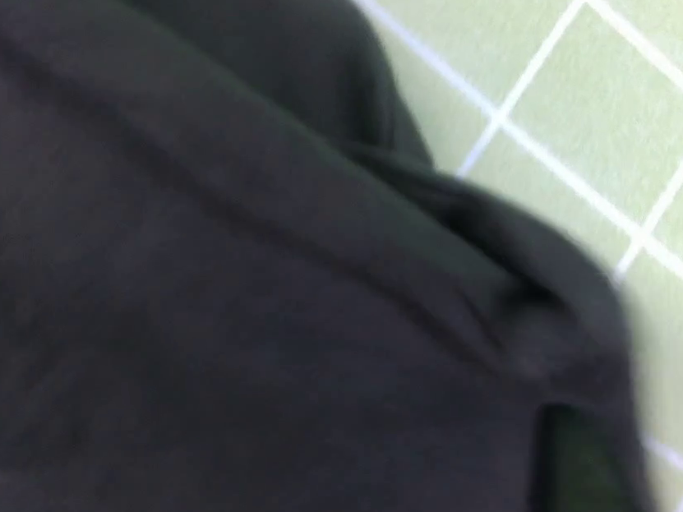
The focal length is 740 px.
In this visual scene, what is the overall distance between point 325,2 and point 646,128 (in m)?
0.08

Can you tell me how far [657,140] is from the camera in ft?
0.60

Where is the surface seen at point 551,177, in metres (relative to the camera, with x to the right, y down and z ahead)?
(0.050, -0.019, 0.176)

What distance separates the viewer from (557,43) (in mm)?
176

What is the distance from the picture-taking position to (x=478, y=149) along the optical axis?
173mm

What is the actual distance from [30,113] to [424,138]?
0.08 m

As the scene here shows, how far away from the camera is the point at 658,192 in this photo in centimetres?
18.1

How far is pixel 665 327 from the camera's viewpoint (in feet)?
0.59

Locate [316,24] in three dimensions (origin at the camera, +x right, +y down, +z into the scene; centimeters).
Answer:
(-0.5, -5.1, 16.4)

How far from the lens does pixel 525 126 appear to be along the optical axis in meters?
0.17

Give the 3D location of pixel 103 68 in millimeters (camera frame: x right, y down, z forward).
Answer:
(-48, -38, 156)

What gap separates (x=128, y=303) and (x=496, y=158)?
3.49 inches

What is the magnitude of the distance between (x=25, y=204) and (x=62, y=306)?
0.02 metres

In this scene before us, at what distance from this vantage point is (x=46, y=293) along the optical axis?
15.8 centimetres

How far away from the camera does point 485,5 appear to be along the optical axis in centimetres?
17.3

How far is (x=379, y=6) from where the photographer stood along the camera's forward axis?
16.8cm

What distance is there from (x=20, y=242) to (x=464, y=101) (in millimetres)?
101
